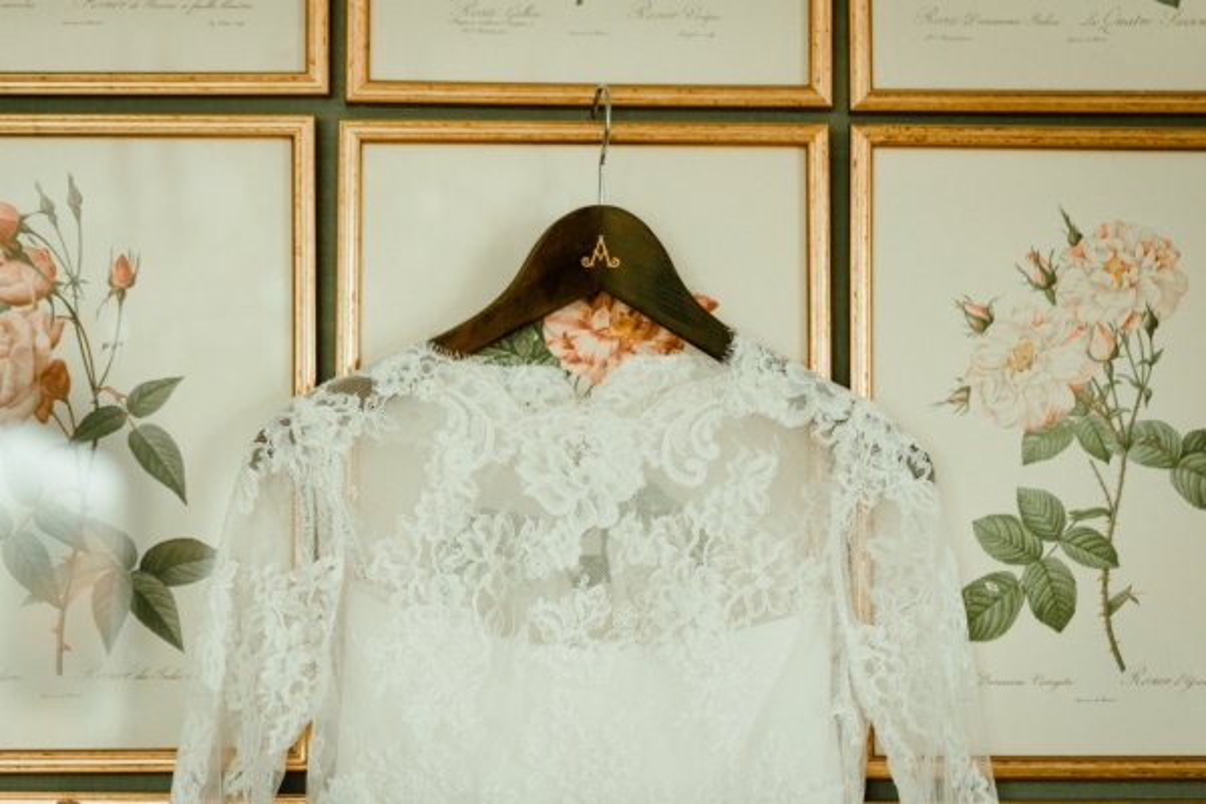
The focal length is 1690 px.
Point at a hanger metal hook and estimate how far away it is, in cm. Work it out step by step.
Location: (606, 131)
Endpoints: (601, 85), (601, 204)
Apparent size = 204 - 85 = 119 px
Actual size ~ 8.6 cm
Distance = focal length * actual size / apparent size = 1690 * 8.6 / 119 = 122.1 cm
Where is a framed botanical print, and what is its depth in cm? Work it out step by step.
Location: (541, 173)
Endpoints: (340, 222), (827, 218)
Apparent size = sqrt((827 - 340)**2 + (222 - 218)**2) = 487 px
Actual size ~ 35.9 cm
Distance = focal length * actual size / apparent size = 1690 * 35.9 / 487 = 124.6 cm
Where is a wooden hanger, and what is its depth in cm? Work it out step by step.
Location: (593, 272)
Endpoints: (433, 340), (674, 268)
Apparent size = sqrt((674 - 433)**2 + (340 - 268)**2) = 252 px
Actual size ~ 17.5 cm
Distance = focal length * actual size / apparent size = 1690 * 17.5 / 252 = 117.4 cm
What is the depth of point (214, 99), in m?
1.259
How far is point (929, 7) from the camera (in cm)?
126.8
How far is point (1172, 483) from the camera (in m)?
1.259
